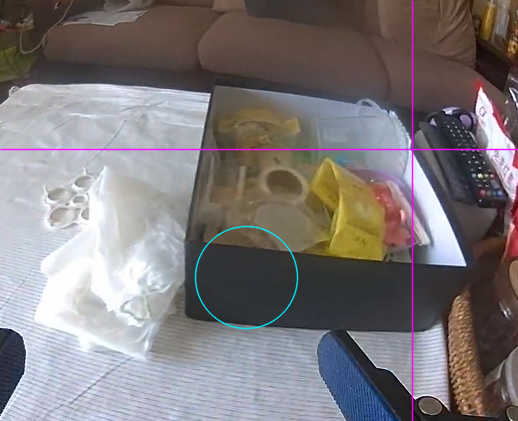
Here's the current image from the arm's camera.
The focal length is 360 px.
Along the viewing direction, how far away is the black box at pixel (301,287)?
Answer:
approximately 11.7 in
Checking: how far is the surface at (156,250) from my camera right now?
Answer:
approximately 12.5 in
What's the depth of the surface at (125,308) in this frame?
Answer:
approximately 11.3 in
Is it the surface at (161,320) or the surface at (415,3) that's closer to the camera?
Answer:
the surface at (161,320)
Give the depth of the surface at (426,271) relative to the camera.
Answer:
approximately 11.3 in
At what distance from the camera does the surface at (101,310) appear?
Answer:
approximately 12.3 in
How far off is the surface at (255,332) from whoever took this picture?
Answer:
approximately 13.6 in
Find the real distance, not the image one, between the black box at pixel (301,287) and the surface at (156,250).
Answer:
approximately 5.4 in
